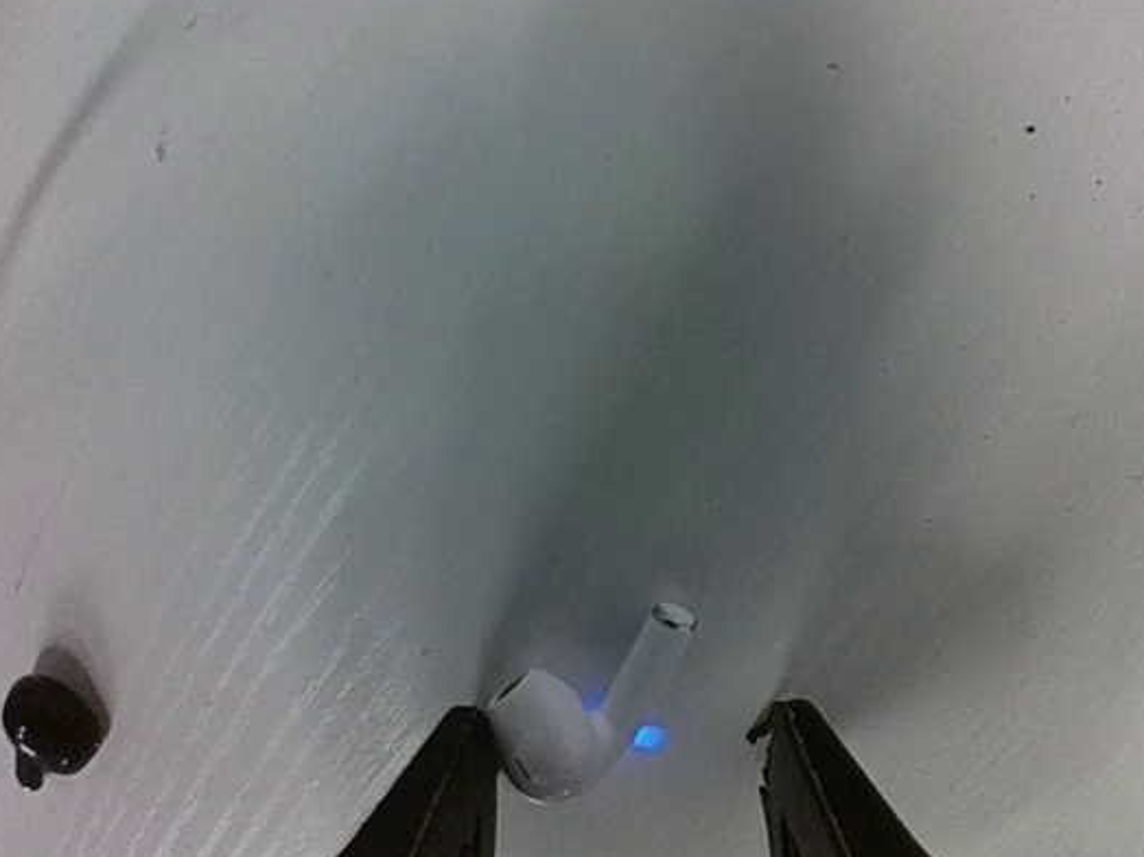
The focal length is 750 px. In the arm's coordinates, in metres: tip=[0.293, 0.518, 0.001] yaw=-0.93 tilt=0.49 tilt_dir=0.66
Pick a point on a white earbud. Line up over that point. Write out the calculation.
White earbud: pixel (561, 746)
Going straight down, the gripper lands at: (632, 737)
Offset right in the image ≈ -0.009 m
Offset up in the image ≈ 0.001 m
Image right, in the arm's axes = (cos(yaw), sin(yaw)) = (cos(-0.93), sin(-0.93)) = (0.598, -0.802)
Image up, in the arm's axes = (-sin(yaw), cos(yaw)) = (0.802, 0.598)
Move = offset right × image right + offset up × image up = -0.009 × (0.598, -0.802) + 0.001 × (0.802, 0.598) = (-0.005, 0.008) m
New position = tip + move = (0.293, 0.518) + (-0.005, 0.008) = (0.288, 0.526) m
Length of the move = √((-0.005)² + 0.008²) = 0.009 m
Lined up before the move (within 0.02 m)? 0.009 < 0.02, so yes
